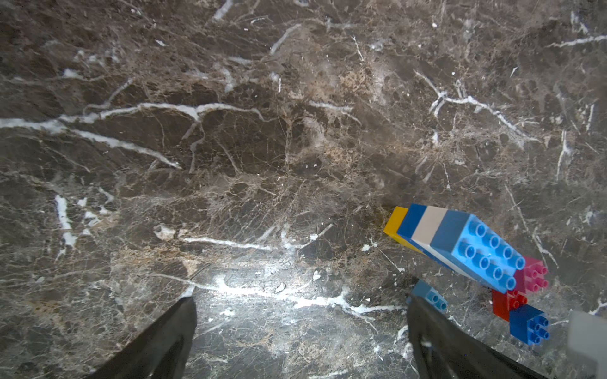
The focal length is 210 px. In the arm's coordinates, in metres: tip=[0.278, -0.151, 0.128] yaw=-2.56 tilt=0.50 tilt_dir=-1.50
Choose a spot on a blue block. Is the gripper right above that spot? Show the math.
Blue block: at (530, 321)
Going straight down, the gripper lands at: (269, 240)
Gap right in the picture ~ 0.316 m
Gap up in the picture ~ -0.109 m
Picture right, in the arm's axes = (cos(yaw), sin(yaw)) = (cos(-2.56), sin(-2.56)) = (-0.836, -0.549)
Picture up, in the arm's axes = (-sin(yaw), cos(yaw)) = (0.549, -0.836)
Move = gap right * picture right + gap up * picture up = 0.316 * (-0.836, -0.549) + (-0.109) * (0.549, -0.836) = (-0.324, -0.082) m
New position = tip + move = (0.278, -0.151) + (-0.324, -0.082) = (-0.046, -0.233) m
Distance to move = sqrt((-0.324)**2 + (-0.082)**2) = 0.334 m
Lined up (within 0.02 m)? 0.334 >= 0.02, so no
